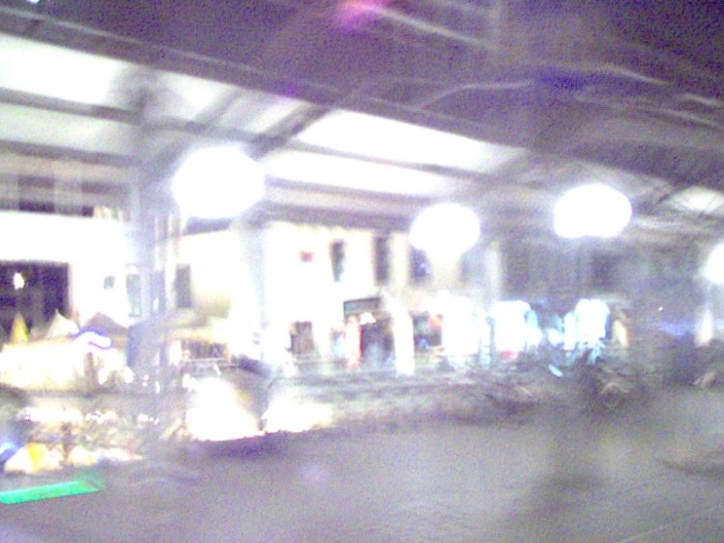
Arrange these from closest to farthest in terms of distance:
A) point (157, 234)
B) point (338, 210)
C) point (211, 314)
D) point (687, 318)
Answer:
point (157, 234)
point (687, 318)
point (338, 210)
point (211, 314)

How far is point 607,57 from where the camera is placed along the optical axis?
13.1 ft

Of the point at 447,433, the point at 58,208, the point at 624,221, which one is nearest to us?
the point at 58,208

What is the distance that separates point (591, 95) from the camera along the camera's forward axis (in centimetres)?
410

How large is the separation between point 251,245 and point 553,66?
138ft

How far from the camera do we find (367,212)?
58.0ft

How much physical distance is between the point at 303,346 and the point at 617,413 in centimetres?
3190

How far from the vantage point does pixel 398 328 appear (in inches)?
1590

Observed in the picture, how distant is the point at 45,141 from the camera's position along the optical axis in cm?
1162

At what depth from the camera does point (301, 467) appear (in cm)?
1063

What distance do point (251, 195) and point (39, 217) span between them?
4421 mm

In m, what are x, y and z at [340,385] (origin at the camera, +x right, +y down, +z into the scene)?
(-0.30, 1.52, 13.98)

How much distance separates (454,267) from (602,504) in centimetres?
3103

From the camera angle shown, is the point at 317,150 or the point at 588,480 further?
the point at 317,150

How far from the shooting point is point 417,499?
870cm

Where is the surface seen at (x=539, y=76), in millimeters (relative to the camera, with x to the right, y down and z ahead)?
(643, -693, 3972)

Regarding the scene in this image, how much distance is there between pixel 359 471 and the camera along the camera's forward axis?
34.3 feet

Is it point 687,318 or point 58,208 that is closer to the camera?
point 58,208

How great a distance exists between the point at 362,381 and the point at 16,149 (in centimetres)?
616

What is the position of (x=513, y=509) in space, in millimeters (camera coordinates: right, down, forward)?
(1199, 1854, 8263)

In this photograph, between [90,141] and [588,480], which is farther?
[90,141]

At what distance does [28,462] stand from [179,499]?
3.26m

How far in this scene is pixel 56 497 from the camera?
877 cm
